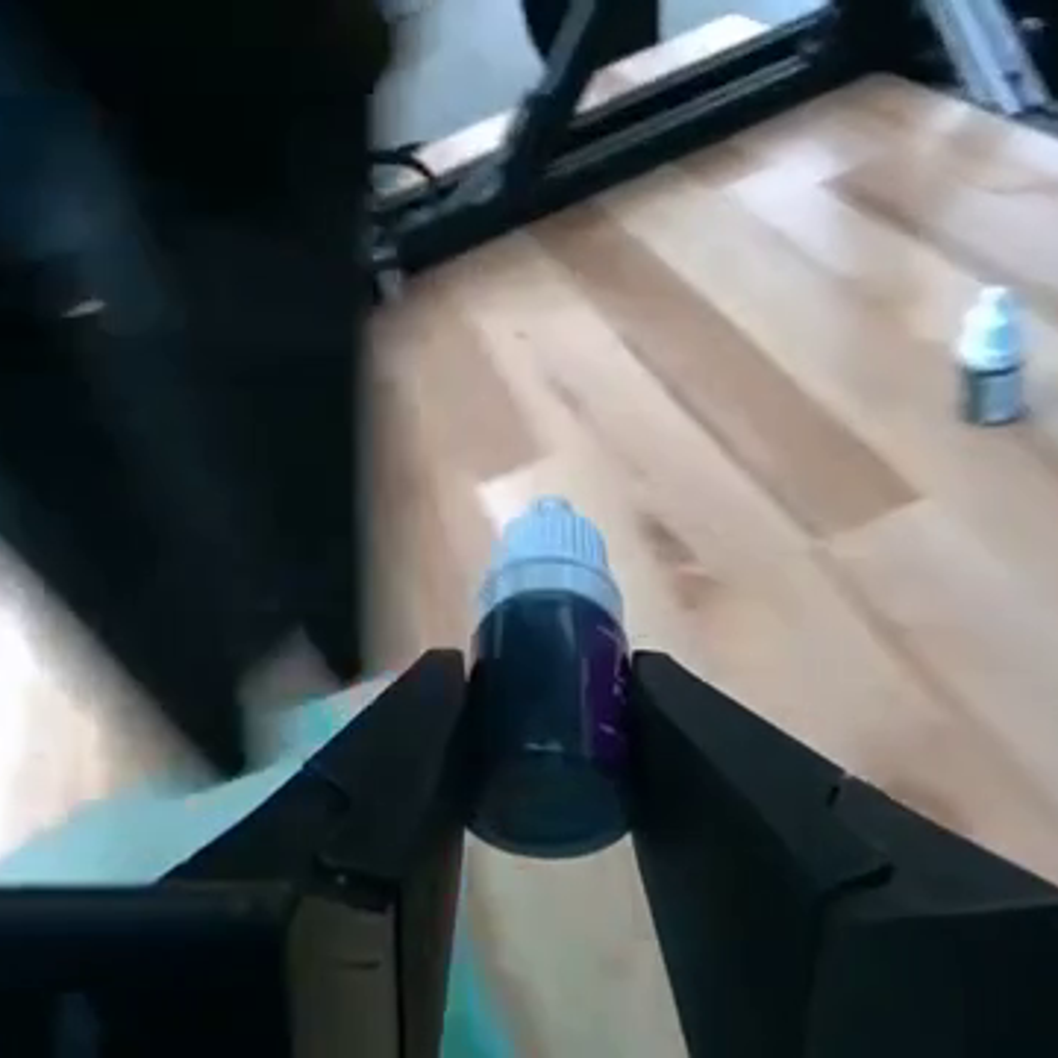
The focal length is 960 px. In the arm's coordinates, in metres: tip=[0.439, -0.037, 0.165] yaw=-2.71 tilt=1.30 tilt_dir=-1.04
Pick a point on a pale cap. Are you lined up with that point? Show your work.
Pale cap: at (551, 551)
Spot straight below the gripper: (561, 704)
Gap right in the picture ≈ 0.003 m
Gap up in the picture ≈ 0.014 m
Picture right, in the arm's axes = (cos(yaw), sin(yaw)) = (cos(-2.71), sin(-2.71)) = (-0.908, -0.418)
Picture up, in the arm's axes = (-sin(yaw), cos(yaw)) = (0.418, -0.908)
Move = gap right · picture right + gap up · picture up = 0.003 · (-0.908, -0.418) + 0.014 · (0.418, -0.908) = (0.003, -0.014) m
New position = tip + move = (0.439, -0.037) + (0.003, -0.014) = (0.442, -0.051) m
Length of the move = √(0.003² + (-0.014)²) = 0.014 m
Lined up (within 0.02 m)? 0.014 < 0.02, so yes
